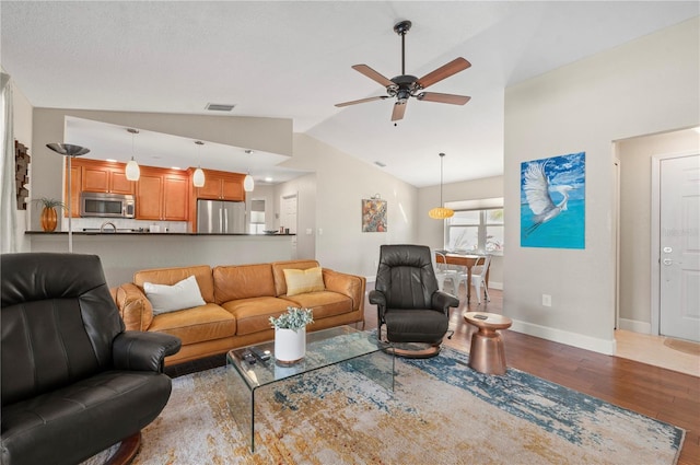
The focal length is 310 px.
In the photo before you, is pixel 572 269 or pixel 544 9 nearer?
pixel 544 9

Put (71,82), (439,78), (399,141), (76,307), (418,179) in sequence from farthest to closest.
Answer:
(418,179) → (399,141) → (71,82) → (439,78) → (76,307)

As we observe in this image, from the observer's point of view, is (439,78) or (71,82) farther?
(71,82)

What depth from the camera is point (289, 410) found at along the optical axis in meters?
2.00

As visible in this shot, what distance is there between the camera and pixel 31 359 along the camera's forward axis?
153 cm

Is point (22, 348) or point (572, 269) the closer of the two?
point (22, 348)

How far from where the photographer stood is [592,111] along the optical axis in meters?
3.12

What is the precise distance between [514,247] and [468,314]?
143cm

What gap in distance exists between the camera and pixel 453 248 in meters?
7.57

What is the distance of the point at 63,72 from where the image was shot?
259 centimetres

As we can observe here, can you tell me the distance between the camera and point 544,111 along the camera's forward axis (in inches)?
137

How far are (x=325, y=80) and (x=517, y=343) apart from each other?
3.50 metres

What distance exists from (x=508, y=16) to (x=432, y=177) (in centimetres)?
484

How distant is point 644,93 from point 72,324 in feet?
15.4

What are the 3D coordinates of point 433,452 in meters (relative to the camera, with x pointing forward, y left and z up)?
(1.64, -0.44, -1.16)

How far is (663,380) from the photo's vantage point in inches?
96.9

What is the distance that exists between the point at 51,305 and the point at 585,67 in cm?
477

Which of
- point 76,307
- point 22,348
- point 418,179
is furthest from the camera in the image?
point 418,179

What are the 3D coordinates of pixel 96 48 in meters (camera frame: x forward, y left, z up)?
(2.33, 1.90, 1.38)

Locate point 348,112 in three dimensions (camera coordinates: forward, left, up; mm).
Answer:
(4812, 25, 1866)

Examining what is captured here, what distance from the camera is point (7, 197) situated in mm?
2260

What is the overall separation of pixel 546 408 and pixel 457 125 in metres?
3.86

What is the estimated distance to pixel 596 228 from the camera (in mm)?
3096
